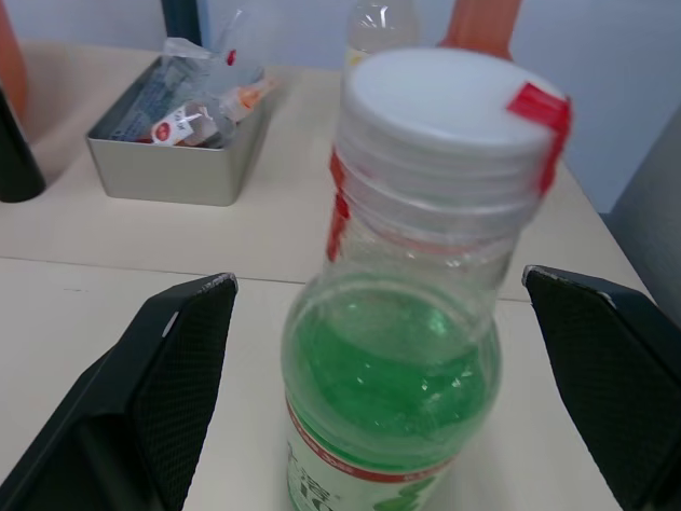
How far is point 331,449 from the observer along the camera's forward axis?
0.116 m

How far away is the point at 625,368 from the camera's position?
6.6 cm

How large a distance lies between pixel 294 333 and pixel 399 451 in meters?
0.041

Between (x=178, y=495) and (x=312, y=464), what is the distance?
0.068 meters

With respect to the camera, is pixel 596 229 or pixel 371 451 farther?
pixel 596 229

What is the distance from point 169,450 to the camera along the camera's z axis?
0.214ft

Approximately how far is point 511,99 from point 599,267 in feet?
1.067

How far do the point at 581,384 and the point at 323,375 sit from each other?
0.192ft

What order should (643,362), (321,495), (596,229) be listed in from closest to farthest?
(643,362) < (321,495) < (596,229)

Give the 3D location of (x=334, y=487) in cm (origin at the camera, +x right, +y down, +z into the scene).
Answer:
(-0.2, 7.1, 12.9)

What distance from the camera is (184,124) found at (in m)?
0.307

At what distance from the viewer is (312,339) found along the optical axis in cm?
11.0

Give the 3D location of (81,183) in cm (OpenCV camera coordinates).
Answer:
(-21.9, -6.1, 35.4)

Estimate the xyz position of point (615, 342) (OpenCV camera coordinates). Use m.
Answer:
(0.045, 0.014, 0.069)

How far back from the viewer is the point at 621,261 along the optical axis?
351mm

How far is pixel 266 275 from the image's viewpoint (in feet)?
0.966

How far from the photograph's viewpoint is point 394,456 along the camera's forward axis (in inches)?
4.30

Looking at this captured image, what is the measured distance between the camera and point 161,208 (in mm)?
334

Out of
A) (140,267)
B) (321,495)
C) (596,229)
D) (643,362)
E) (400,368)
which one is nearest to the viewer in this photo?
(643,362)

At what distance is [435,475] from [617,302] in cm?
8.3

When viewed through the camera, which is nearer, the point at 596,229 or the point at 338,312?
the point at 338,312

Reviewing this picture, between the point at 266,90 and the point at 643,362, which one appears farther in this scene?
the point at 266,90

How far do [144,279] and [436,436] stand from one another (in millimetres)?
238
